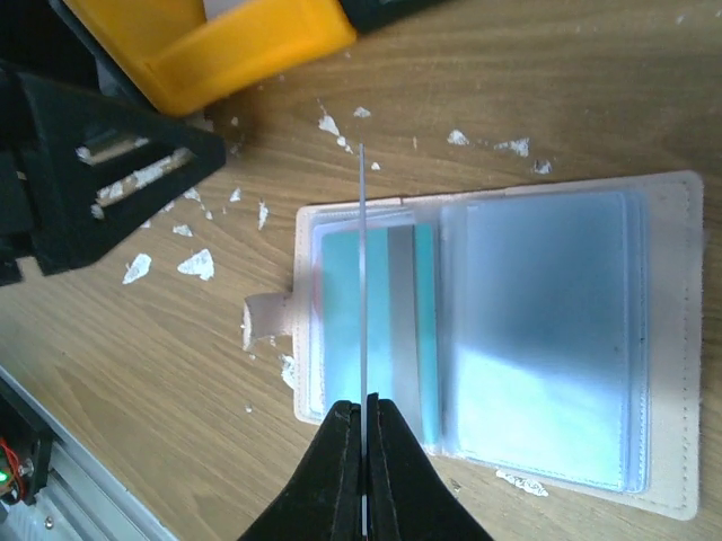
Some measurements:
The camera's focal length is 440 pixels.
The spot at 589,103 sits 15 centimetres from the camera.
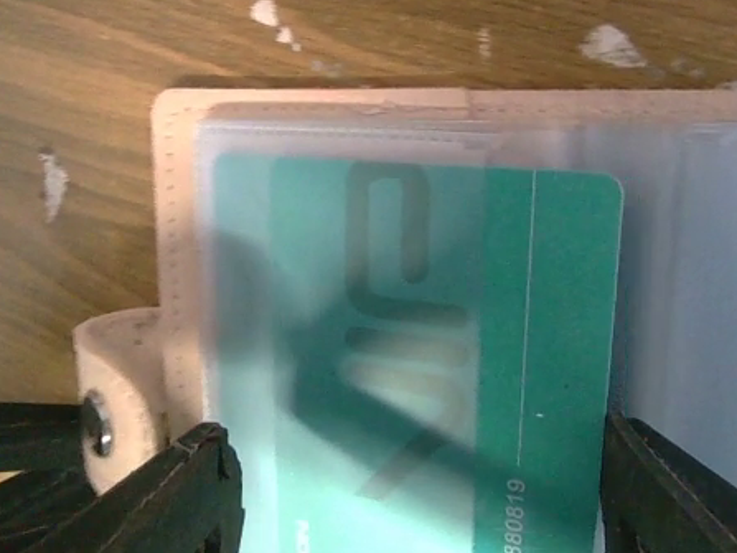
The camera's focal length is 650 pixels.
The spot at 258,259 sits 11 centimetres from the camera.
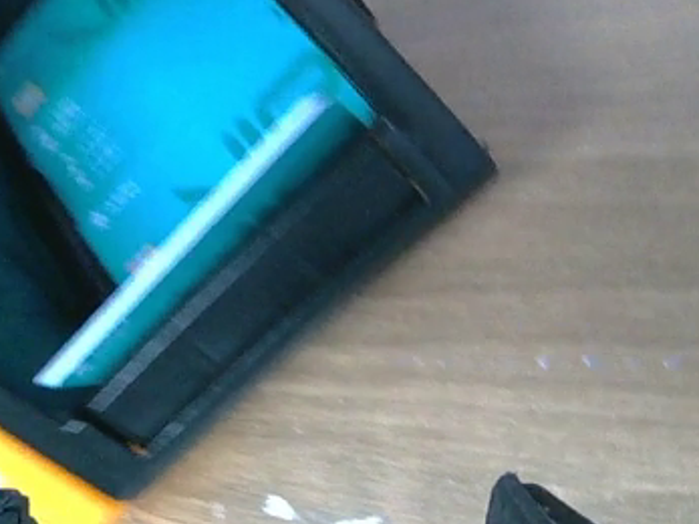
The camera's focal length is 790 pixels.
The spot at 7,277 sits 20 centimetres from the camera.
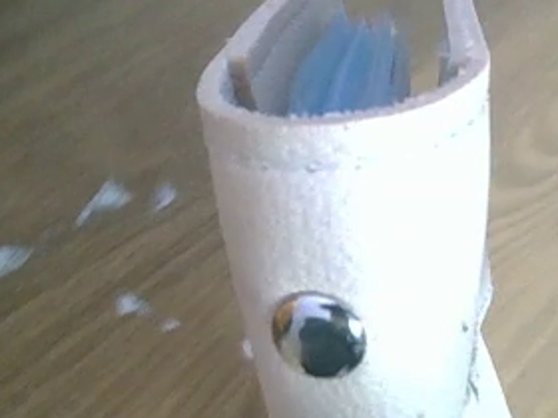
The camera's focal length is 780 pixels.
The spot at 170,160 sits 18 centimetres from the camera.
